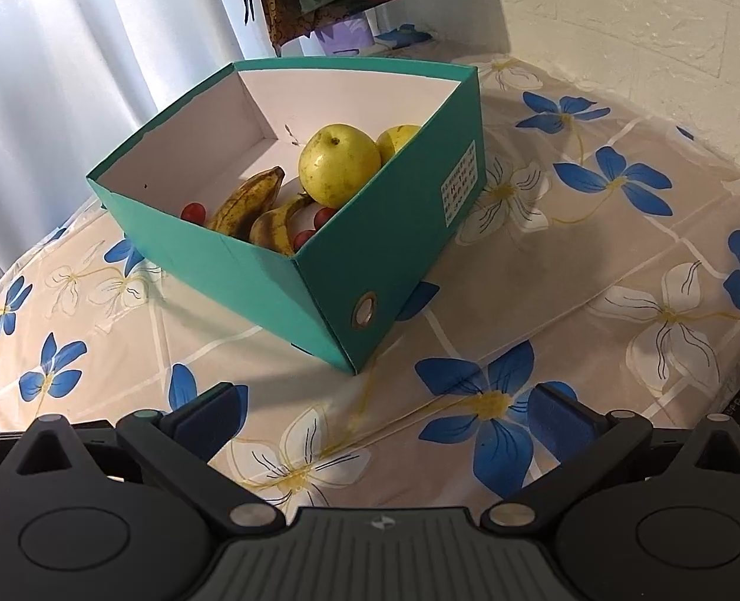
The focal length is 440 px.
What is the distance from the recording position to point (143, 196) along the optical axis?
392 mm

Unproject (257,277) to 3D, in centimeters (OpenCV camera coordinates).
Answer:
(-6.1, -1.2, 23.3)

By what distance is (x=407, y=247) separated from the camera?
10.70 inches

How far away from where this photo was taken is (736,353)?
0.213m

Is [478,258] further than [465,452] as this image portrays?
Yes

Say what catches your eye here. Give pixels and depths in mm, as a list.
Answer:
- pear (340, 163): 301 mm

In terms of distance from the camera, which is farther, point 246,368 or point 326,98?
point 326,98

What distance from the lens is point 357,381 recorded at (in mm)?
273

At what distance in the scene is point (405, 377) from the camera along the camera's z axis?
0.876 feet

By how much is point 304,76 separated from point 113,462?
39.0 centimetres

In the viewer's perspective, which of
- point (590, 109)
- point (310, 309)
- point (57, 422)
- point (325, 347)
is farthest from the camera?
point (590, 109)

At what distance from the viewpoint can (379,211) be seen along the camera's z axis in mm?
230

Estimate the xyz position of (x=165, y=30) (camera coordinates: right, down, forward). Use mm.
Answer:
(-287, -369, 477)

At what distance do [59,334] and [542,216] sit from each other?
47.6 centimetres

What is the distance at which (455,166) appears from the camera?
28.9 centimetres

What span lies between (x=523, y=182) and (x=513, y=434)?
21.6cm

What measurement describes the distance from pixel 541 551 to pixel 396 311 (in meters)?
0.243

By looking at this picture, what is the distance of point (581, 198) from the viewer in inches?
12.60
